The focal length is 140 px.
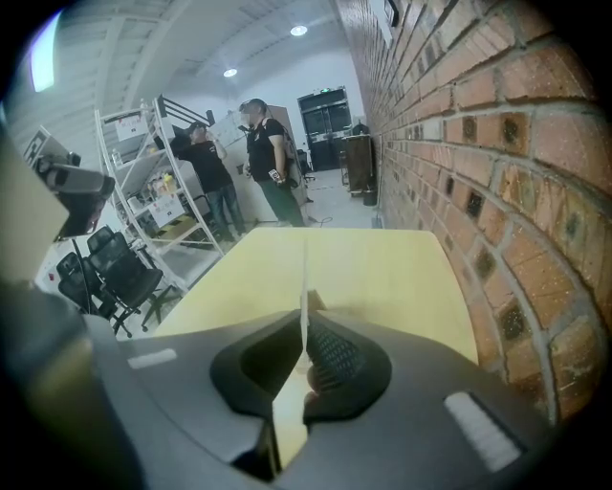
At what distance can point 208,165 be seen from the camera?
1.492 m

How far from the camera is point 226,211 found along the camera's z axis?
6.489 feet

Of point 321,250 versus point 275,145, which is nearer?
point 321,250

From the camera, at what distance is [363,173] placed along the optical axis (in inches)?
83.91

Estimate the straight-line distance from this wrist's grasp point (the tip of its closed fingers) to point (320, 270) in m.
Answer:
0.207

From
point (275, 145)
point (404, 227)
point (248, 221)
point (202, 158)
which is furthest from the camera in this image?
point (248, 221)

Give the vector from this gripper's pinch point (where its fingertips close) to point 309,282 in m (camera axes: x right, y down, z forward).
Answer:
(0.013, 0.035, 0.181)

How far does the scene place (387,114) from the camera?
0.685 metres

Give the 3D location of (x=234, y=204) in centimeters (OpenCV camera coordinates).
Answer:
(-104.8, -51.5, 197.0)

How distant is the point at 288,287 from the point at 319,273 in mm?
73

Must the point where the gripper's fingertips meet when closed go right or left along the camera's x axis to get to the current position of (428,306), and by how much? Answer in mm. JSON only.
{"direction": "right", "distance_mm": 207}

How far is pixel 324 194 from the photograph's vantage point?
2942 millimetres

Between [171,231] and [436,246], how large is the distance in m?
1.807

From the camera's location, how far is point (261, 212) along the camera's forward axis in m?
2.324

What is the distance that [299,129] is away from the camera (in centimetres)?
449.1

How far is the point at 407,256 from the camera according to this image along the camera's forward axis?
0.280 m

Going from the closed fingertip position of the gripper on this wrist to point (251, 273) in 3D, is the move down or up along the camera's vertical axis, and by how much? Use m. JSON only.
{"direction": "down", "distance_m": 0.032}

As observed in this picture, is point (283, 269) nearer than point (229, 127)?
Yes

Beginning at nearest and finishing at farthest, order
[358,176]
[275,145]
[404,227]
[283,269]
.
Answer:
[283,269]
[404,227]
[275,145]
[358,176]

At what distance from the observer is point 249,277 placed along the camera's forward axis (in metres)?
0.337

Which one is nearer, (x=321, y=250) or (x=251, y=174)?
(x=321, y=250)

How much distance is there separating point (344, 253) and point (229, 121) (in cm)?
234.6

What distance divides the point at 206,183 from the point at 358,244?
199.6 cm

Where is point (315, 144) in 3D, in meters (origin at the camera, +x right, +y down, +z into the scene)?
(0.319, -3.425, 4.711)

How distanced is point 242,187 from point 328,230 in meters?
2.152

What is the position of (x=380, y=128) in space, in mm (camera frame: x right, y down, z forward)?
(705, -1058, 1097)

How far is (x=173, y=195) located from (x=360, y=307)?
1.658 metres
